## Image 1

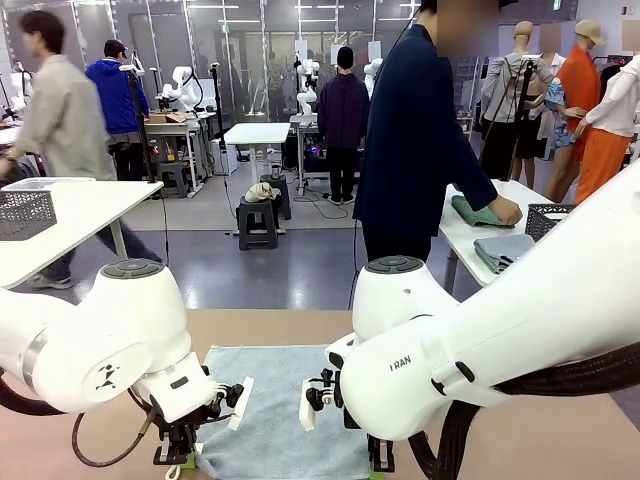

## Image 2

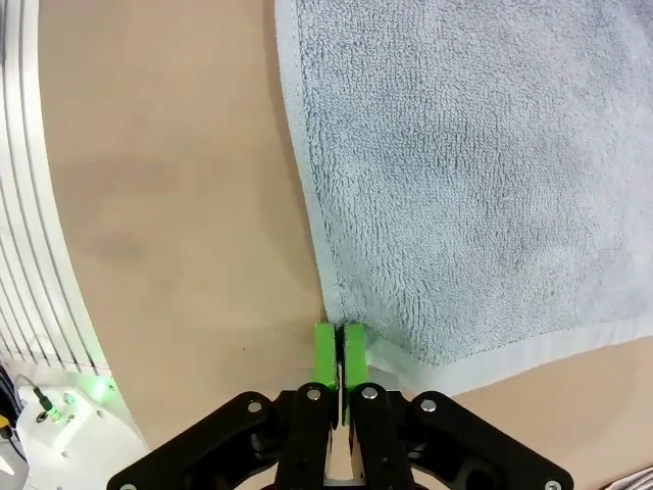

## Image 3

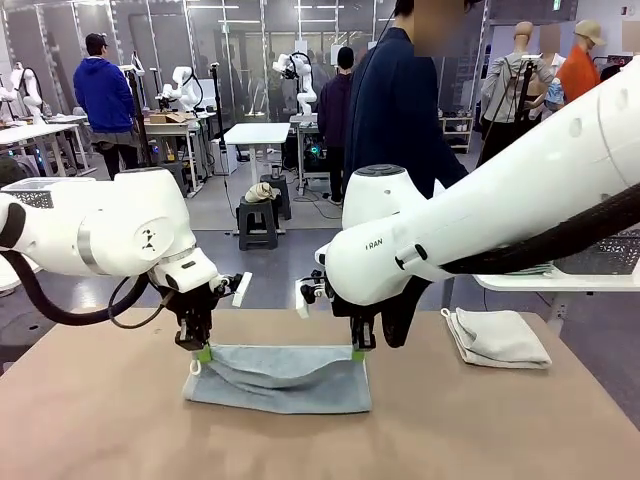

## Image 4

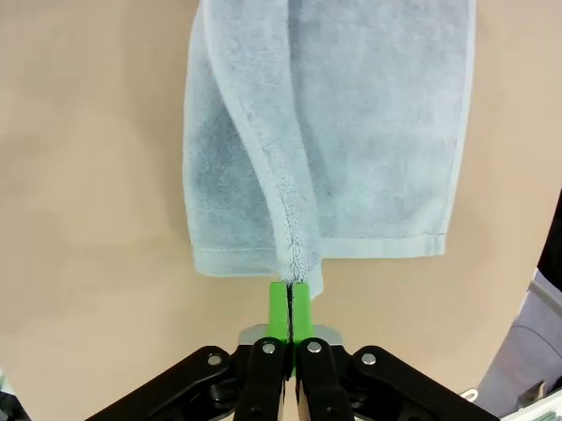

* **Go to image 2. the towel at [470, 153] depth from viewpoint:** 12.4 cm.
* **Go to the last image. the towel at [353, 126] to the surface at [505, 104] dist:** 13.9 cm.
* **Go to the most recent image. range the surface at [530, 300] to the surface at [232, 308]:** 202.2 cm.
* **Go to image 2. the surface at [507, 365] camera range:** 15.0 cm.
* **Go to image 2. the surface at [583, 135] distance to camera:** 11.8 cm.
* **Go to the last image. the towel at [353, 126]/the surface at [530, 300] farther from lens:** The surface at [530, 300].
